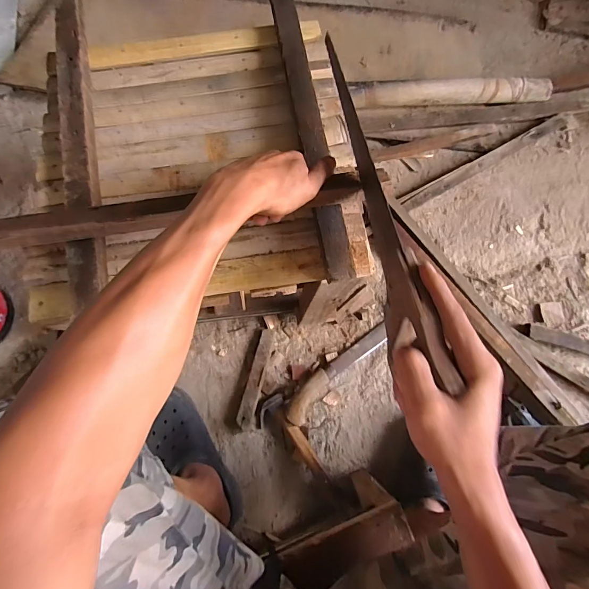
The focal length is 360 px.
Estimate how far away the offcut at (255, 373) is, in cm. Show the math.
Opposite edges: (269, 328), (243, 432)
True size ≈ 21.9 cm
Size in the image = sqrt((269 - 243)^2 + (432 - 328)^2) = 107 px
Depth = focal length * true size / size in the image = 360 * 21.9 / 107 = 73.7 cm
